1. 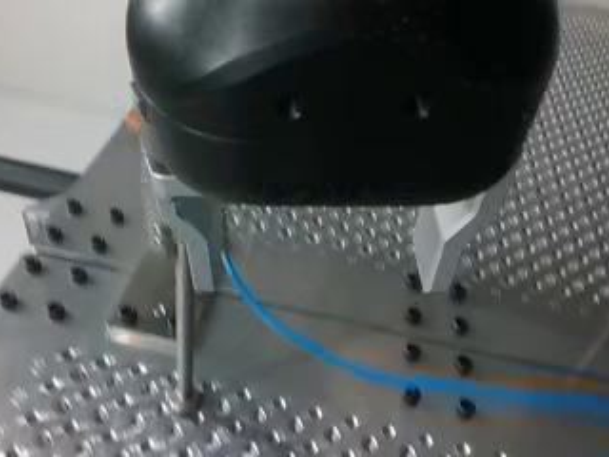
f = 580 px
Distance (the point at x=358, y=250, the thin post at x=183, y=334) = 18 centimeters
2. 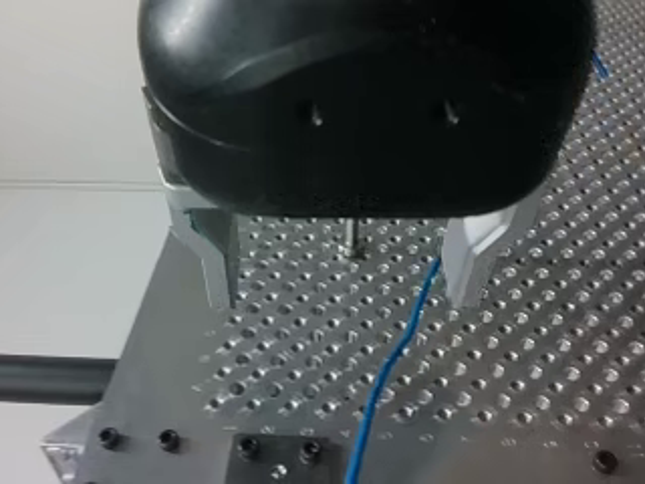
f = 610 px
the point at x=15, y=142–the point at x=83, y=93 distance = 27 centimeters
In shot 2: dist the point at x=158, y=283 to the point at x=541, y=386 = 24 centimeters
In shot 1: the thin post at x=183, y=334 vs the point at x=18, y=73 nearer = the thin post at x=183, y=334
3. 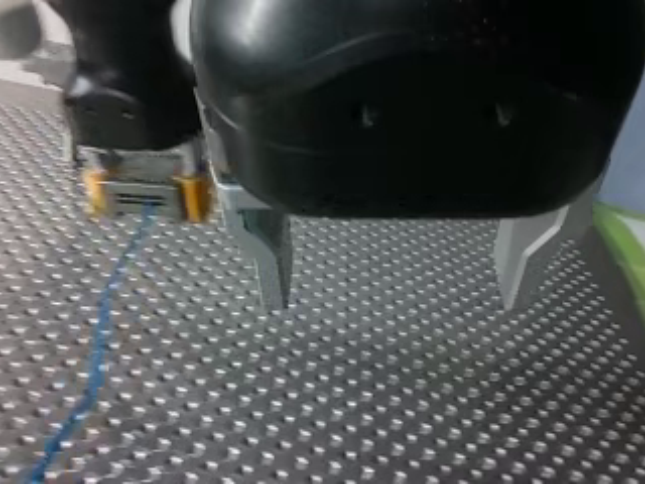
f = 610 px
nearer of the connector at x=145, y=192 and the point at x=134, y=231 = the connector at x=145, y=192
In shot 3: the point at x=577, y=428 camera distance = 43 centimeters
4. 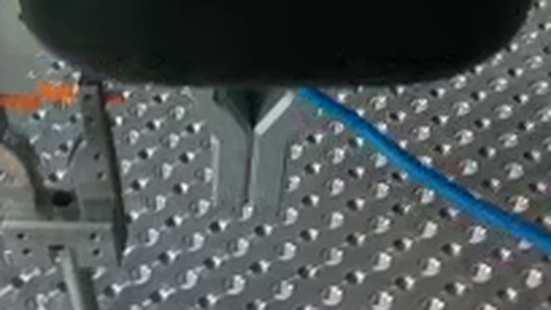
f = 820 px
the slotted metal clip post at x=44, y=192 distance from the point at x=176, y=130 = 20 centimeters
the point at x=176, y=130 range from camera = 41 centimeters
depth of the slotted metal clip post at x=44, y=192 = 21 centimeters
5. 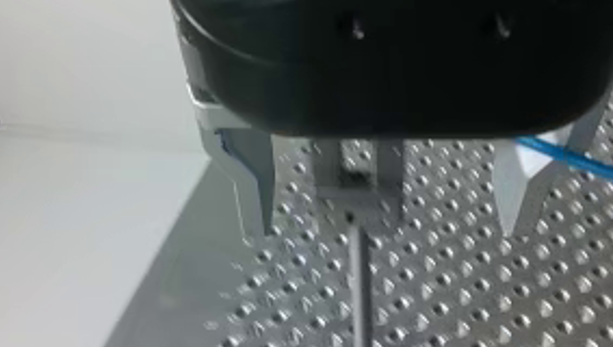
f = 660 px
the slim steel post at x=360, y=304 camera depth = 26 centimeters
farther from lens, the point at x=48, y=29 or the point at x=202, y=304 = the point at x=48, y=29
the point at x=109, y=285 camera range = 132 centimeters
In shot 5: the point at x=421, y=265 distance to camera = 36 centimeters
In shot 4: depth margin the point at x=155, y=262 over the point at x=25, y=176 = 15 centimeters
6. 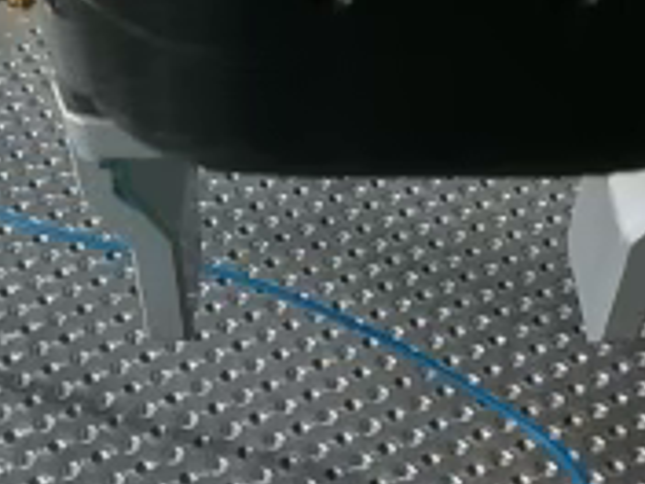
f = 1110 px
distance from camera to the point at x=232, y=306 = 55 centimeters
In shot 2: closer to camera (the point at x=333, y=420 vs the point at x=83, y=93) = the point at x=333, y=420
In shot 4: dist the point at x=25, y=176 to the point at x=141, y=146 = 20 centimeters
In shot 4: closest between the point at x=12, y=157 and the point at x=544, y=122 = the point at x=12, y=157
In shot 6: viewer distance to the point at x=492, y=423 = 52 centimeters
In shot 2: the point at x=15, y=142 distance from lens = 157 centimeters
